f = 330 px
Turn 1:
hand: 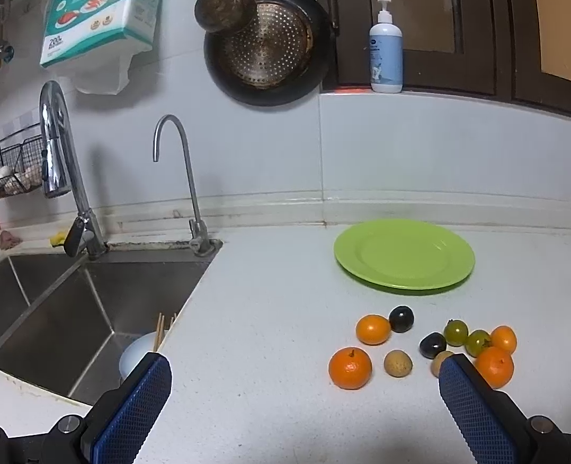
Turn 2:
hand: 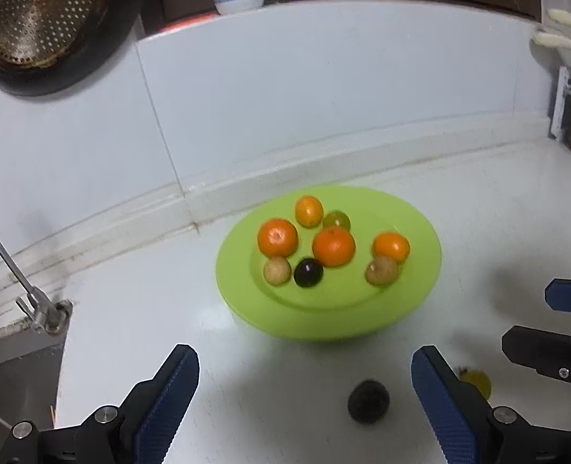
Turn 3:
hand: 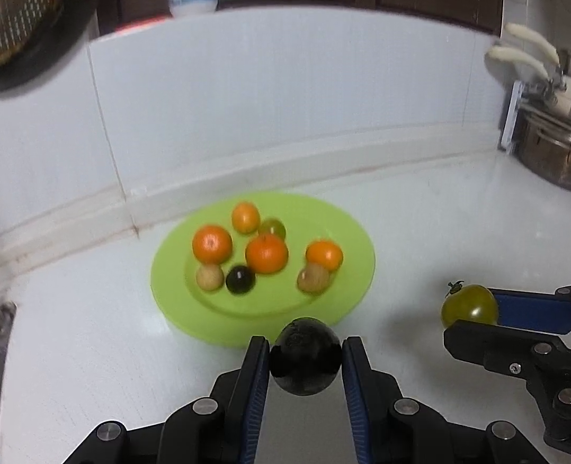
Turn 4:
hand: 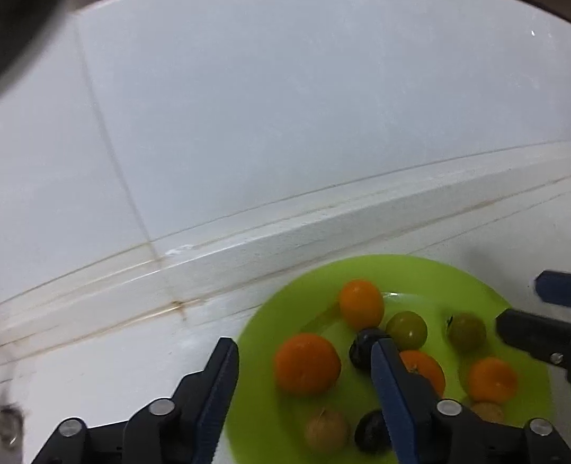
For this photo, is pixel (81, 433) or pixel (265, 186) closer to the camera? Pixel (81, 433)
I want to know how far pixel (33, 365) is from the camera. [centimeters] 22.8 centimetres
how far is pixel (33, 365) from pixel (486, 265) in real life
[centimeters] 44.6 centimetres
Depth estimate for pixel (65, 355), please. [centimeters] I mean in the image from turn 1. 51.6 centimetres
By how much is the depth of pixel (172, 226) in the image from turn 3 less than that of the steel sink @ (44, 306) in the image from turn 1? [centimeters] 9.3 centimetres
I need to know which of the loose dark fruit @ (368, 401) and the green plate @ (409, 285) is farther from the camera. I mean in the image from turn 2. The green plate
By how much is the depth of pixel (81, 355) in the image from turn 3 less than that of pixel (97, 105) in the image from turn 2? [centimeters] 6.6 centimetres
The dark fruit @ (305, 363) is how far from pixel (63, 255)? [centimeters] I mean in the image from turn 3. 39.7 centimetres
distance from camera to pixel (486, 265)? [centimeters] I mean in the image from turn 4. 25.8 centimetres
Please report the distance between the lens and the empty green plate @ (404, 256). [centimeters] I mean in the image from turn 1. 47.2 centimetres
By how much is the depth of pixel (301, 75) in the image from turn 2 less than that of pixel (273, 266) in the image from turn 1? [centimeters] 13.0 centimetres
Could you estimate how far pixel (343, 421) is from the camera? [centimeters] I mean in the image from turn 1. 23.8 centimetres
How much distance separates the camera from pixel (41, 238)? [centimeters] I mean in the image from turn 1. 73.0 centimetres
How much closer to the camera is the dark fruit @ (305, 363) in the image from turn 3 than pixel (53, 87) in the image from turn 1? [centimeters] 30.4 centimetres
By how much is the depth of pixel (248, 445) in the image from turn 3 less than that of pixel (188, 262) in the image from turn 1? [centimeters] 49.1 centimetres
